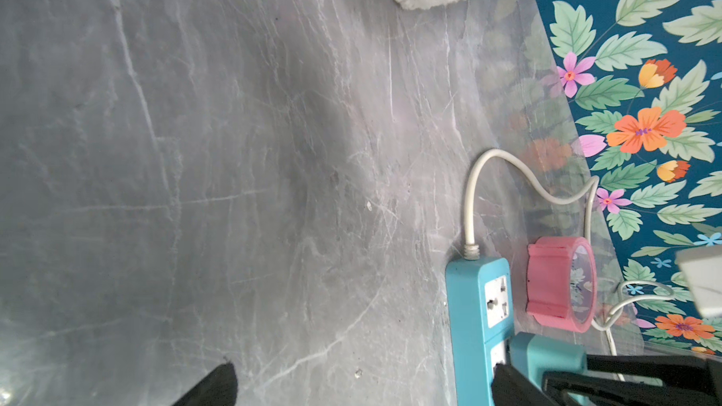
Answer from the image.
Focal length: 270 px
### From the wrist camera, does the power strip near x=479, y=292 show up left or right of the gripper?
Confirmed: right.

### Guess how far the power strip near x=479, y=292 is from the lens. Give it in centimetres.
Roughly 20.5 centimetres from the viewpoint.

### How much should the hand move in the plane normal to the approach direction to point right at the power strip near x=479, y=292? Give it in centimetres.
Move 8.4 centimetres right and 4.7 centimetres down.

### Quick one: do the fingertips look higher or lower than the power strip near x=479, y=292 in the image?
In the image, the fingertips appear lower than the power strip near x=479, y=292.

